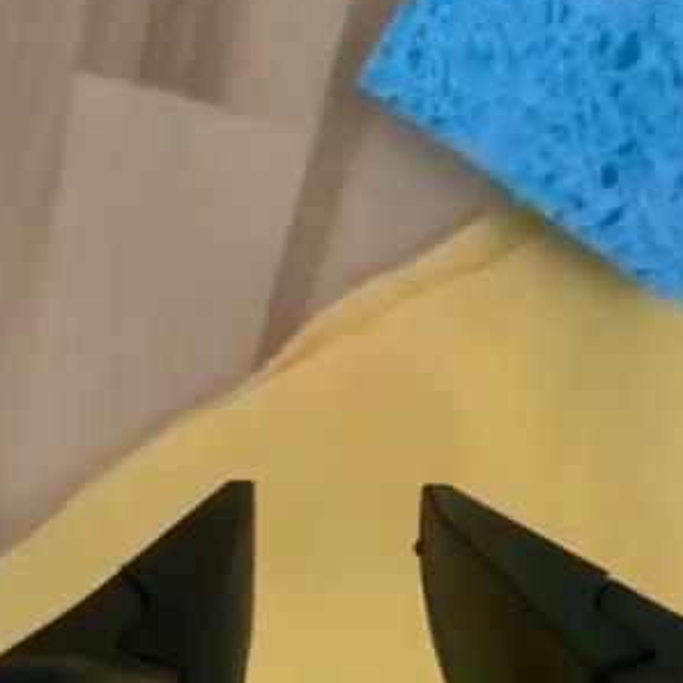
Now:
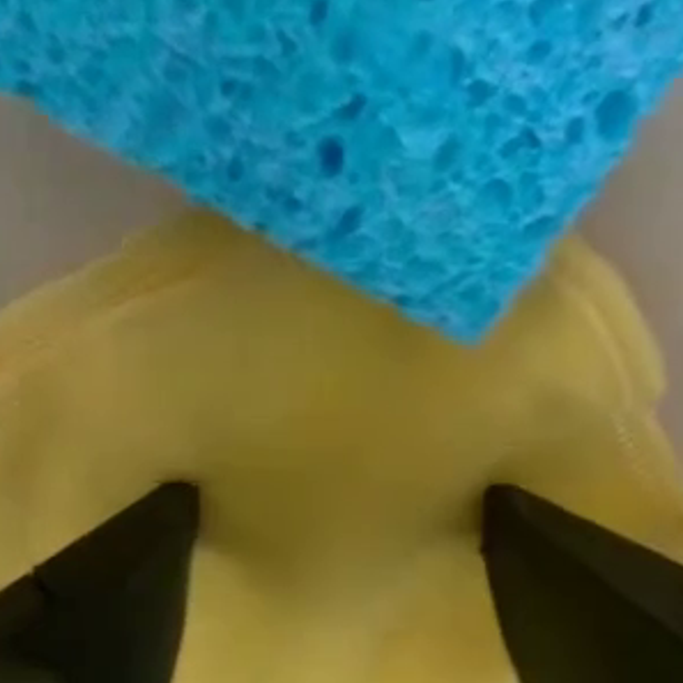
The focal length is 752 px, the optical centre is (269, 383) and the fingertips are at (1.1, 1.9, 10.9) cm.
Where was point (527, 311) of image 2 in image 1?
out of view
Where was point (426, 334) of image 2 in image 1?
[651, 304]
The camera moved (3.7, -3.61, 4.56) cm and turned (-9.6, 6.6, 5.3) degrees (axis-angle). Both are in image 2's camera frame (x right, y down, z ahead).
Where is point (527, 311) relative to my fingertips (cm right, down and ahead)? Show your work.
Match in image 1: out of view, so can't triangulate
Estimated depth ≈ 9.0 cm
Right of the camera = (x − centre x) × depth ÷ focal length = (527 − 269) × 9.0 ÷ 752 = 3.1 cm
Down from the camera = (y − centre y) × depth ÷ focal length = (311 − 383) × 9.0 ÷ 752 = -0.9 cm
Offset = (right, down, depth) − fingertips = (3.1, -0.9, 9.0) − (1.1, 1.9, 10.9) = (2.0, -2.8, -1.9) cm
Would closing now pinch that exact spot? no
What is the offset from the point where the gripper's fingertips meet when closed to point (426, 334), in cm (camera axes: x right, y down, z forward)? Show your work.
Match in image 1: (651, 304)
Lens distortion: small
With the camera's turn undone = (651, 304) rotated by (9.6, -6.6, -5.3) degrees = (544, 149)
Shift in y = 149 − 334 = -185 px
Pixels from centre = 149 − 383 = -234 px
Depth = (focal length × move down − pixels from centre × move ahead) ÷ shift = (752 × (-3.61) − (-234) × 4.56) ÷ (-185) = (-2714.72 − (-1067.04)) ÷ (-185) = -1647.68 ÷ (-185) = 8.9 cm
Right of the camera = (x − centre x) × depth ÷ focal length = (426 − 269) × 8.9 ÷ 752 = 1.9 cm
Down from the camera = (y − centre y) × depth ÷ focal length = (334 − 383) × 8.9 ÷ 752 = -0.6 cm
Offset = (right, down, depth) − fingertips = (1.9, -0.6, 8.9) − (1.1, 1.9, 10.9) = (0.8, -2.5, -2.0) cm
Would closing now pinch that exact spot? no
